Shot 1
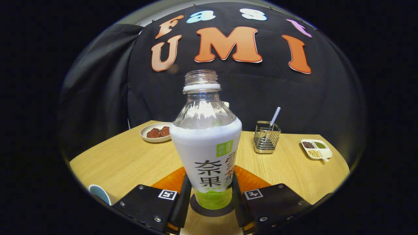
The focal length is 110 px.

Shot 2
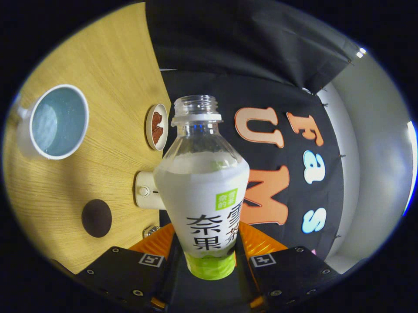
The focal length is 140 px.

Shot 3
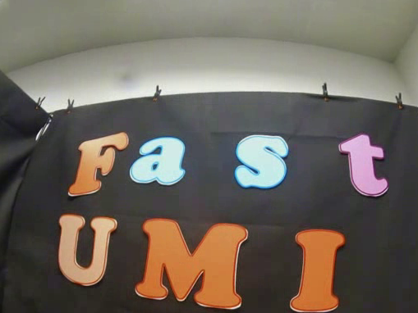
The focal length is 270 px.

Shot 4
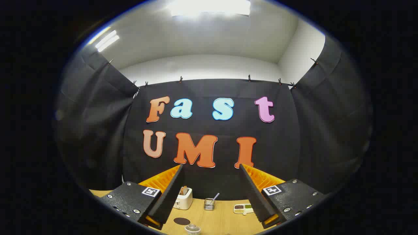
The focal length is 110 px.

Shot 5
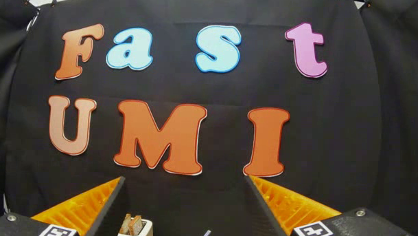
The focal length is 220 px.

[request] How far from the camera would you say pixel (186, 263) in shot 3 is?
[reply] ~29.1 in
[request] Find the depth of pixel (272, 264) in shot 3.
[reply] ~27.3 in
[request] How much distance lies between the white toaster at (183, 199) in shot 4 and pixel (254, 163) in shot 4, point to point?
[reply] ~22.9 in
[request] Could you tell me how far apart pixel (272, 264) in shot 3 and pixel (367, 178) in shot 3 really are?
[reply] ~18.4 in
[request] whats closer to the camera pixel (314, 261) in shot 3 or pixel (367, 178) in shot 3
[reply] pixel (314, 261) in shot 3
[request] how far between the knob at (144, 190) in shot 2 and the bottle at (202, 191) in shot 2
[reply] ~14.2 in
